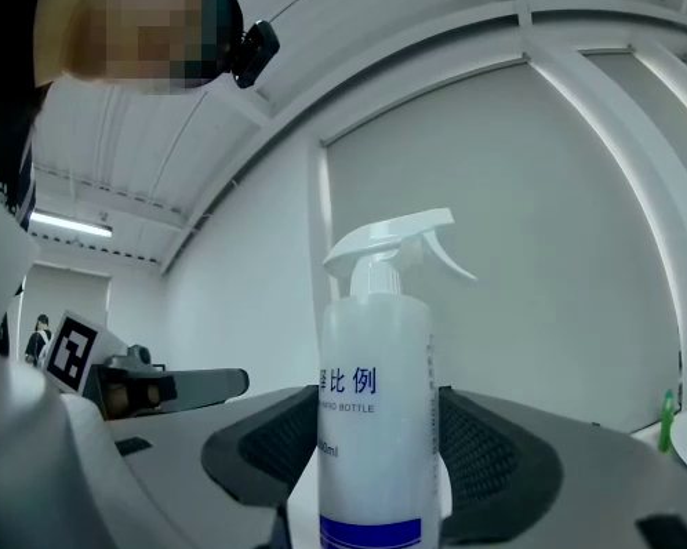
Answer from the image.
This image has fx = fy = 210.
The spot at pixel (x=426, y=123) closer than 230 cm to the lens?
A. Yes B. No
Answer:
A
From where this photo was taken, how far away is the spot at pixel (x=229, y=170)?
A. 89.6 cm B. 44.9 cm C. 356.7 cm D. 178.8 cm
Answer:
D
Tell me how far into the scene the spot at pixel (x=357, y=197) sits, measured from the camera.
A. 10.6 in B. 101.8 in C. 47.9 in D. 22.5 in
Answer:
C
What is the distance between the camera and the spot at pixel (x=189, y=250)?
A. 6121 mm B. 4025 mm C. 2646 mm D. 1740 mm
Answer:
C
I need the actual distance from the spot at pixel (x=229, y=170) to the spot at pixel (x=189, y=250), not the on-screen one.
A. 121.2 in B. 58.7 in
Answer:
B
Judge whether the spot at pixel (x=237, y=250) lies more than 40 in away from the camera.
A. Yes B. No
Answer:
A
